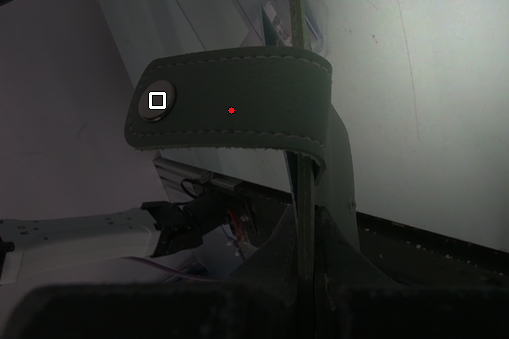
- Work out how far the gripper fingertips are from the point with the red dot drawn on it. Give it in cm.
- 7.1 centimetres
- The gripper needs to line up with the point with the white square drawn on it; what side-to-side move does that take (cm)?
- 3.5 centimetres left
